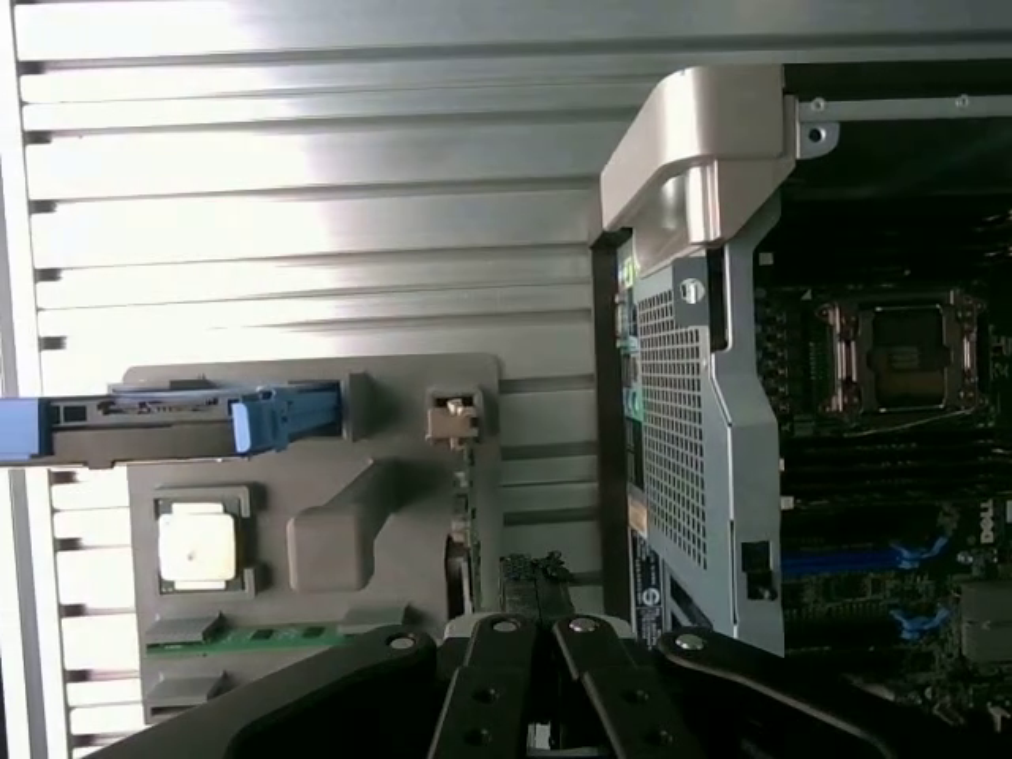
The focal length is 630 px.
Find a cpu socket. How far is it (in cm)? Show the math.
Position in the image: (902, 347)
Opposite edges: (831, 361), (976, 353)
Size in the image = sqrt((976 - 831)^2 + (361 - 353)^2) = 145 px
Physical size: about 8.6 cm
Depth = focal length * physical size / size in the image = 630 * 8.6 / 145 = 37.4 cm
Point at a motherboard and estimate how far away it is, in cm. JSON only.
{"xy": [883, 304], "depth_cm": 35.7}
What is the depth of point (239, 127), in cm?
36.4
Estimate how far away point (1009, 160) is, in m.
0.300
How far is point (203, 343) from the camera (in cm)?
36.8
